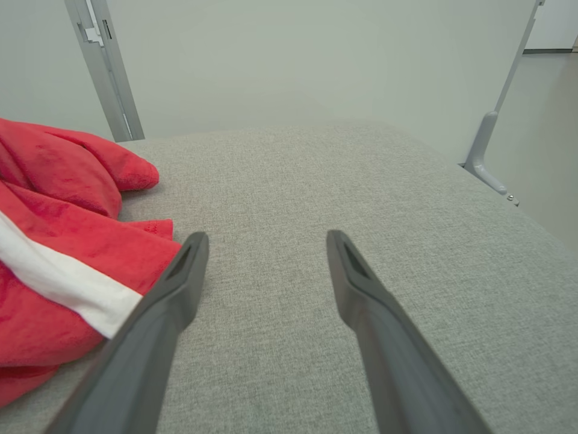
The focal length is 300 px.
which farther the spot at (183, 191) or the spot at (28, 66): the spot at (28, 66)
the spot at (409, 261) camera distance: 23.5 cm
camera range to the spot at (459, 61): 75.2 cm
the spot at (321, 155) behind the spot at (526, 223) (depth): 8.7 cm
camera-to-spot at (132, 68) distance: 61.5 cm
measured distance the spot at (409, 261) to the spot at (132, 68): 67.9 cm
